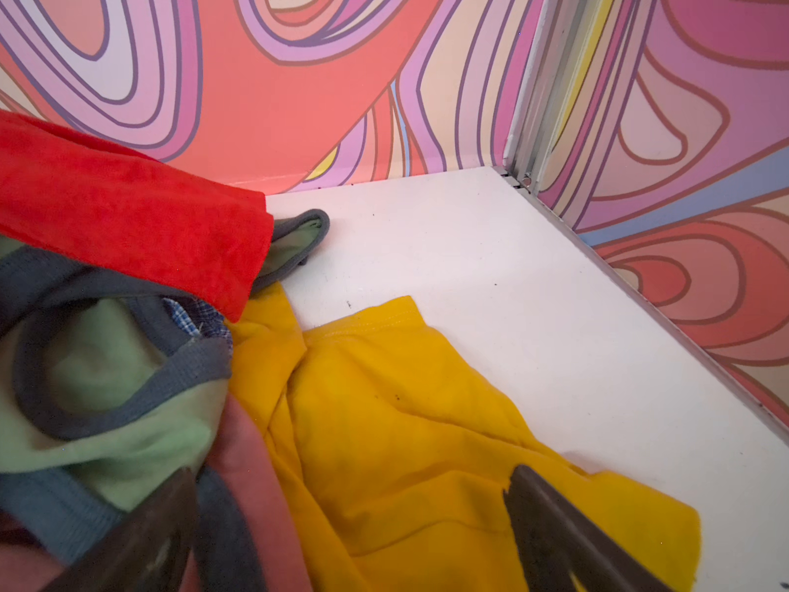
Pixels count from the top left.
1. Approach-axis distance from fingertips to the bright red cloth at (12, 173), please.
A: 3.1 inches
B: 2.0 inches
A
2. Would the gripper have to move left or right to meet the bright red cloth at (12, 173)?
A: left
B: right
A
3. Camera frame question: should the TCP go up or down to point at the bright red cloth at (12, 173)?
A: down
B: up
B
